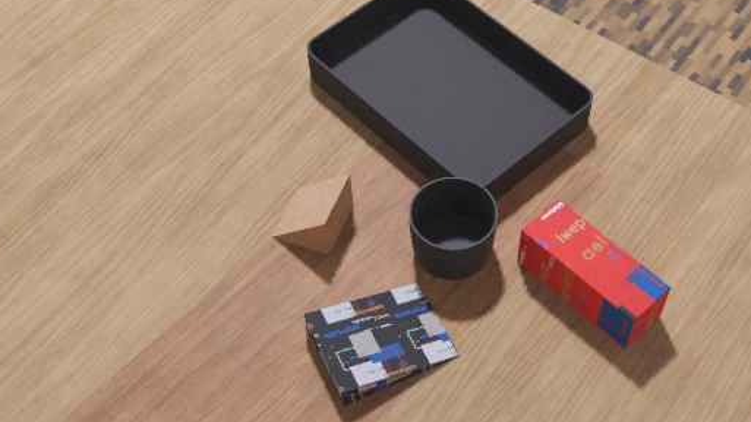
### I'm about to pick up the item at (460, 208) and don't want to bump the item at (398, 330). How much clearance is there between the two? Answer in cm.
1.5 cm

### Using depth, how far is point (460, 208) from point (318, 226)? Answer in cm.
15.6 cm

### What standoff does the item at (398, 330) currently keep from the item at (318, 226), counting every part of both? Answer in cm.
7.2 cm

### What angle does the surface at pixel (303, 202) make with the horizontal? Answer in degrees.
41°

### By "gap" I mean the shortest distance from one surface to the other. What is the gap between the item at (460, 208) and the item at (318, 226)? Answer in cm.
7.4 cm

